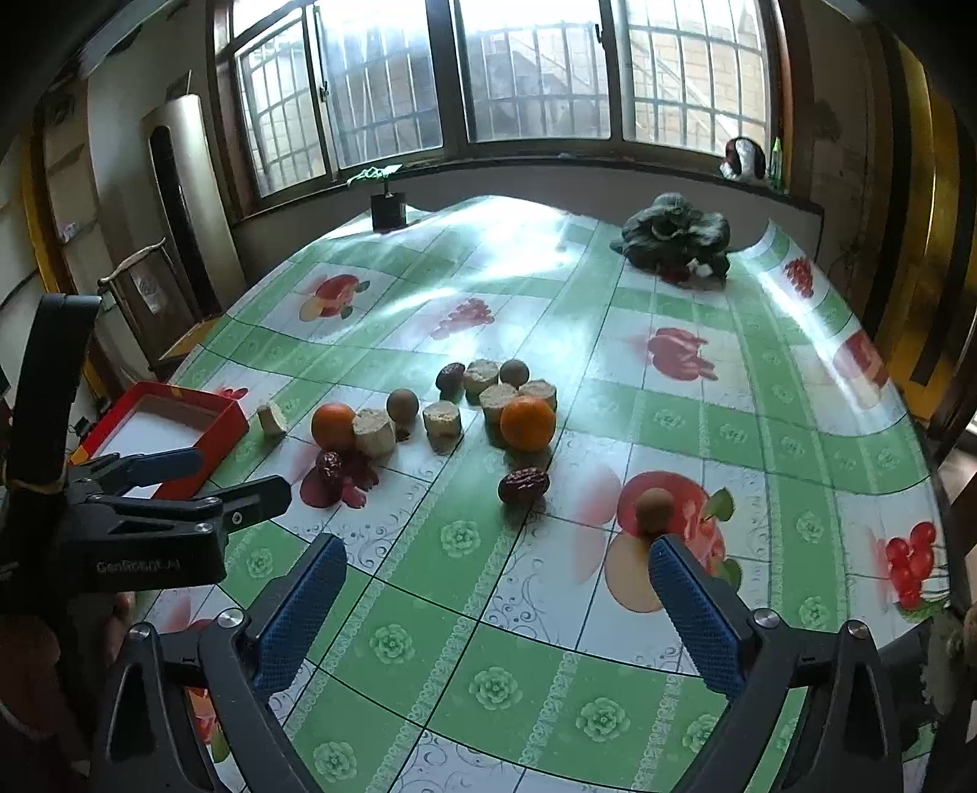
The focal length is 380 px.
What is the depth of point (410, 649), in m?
0.153
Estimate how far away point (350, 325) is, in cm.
40.2
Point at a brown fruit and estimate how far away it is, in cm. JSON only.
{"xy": [524, 485], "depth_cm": 19.9}
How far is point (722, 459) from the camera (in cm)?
21.4
